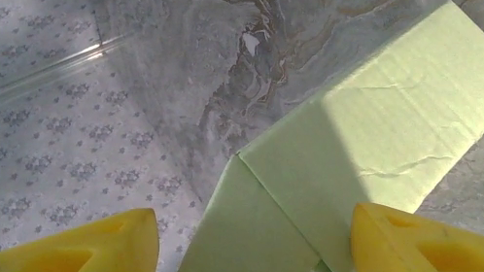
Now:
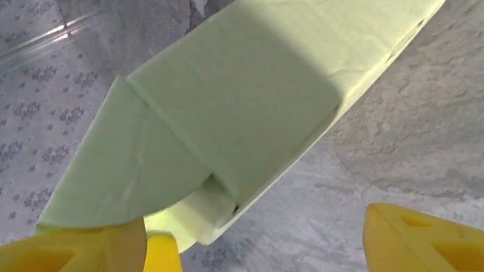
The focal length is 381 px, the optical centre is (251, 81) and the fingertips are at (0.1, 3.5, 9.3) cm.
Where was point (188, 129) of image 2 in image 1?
[299, 209]
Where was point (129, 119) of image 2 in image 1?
[246, 198]
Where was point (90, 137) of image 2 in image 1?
[212, 212]
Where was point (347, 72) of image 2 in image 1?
[435, 159]
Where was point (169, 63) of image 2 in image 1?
[276, 144]
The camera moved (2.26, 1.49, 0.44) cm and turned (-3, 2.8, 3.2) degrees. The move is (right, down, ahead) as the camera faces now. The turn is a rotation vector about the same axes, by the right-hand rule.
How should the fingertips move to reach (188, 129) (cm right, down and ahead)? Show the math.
Match in image 1: (299, 209)
Lens distortion: small
With the camera's turn undone = (299, 209) rotated by (3, -2.8, -3.2) degrees = (286, 184)
Parallax in x = 286 − 188 = 98 px
Pixels from centre = 286 − 251 = 35 px
Depth = (focal length × move right − pixels from centre × move ahead) ÷ parallax = (381 × 2.26 − 35 × 0.44) ÷ 98 = (861.06 − 15.4) ÷ 98 = 845.66 ÷ 98 = 8.6 cm
Right of the camera = (x − centre x) × depth ÷ focal length = (188 − 251) × 8.6 ÷ 381 = -1.4 cm
Down from the camera = (y − centre y) × depth ÷ focal length = (129 − 81) × 8.6 ÷ 381 = 1.1 cm
From the fingertips = (right, down, depth) − fingertips = (-1.4, 1.1, 8.6) − (0.1, 3.5, 9.3) = (-1.5, -2.4, -0.7) cm
Would closing now pinch that exact spot? no
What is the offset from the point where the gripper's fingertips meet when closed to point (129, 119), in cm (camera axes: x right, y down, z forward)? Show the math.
Match in image 1: (246, 198)
Lens distortion: small
With the camera's turn undone = (246, 198) rotated by (3, -2.8, -3.2) degrees = (233, 177)
Parallax in x = 233 − 129 = 104 px
Pixels from centre = 233 − 251 = -18 px
Depth = (focal length × move right − pixels from centre × move ahead) ÷ parallax = (381 × 2.26 − (-18) × 0.44) ÷ 104 = (861.06 − (-7.92)) ÷ 104 = 868.98 ÷ 104 = 8.4 cm
Right of the camera = (x − centre x) × depth ÷ focal length = (129 − 251) × 8.4 ÷ 381 = -2.7 cm
Down from the camera = (y − centre y) × depth ÷ focal length = (119 − 81) × 8.4 ÷ 381 = 0.8 cm
From the fingertips = (right, down, depth) − fingertips = (-2.7, 0.8, 8.4) − (0.1, 3.5, 9.3) = (-2.8, -2.7, -0.9) cm
Would closing now pinch that exact spot? no
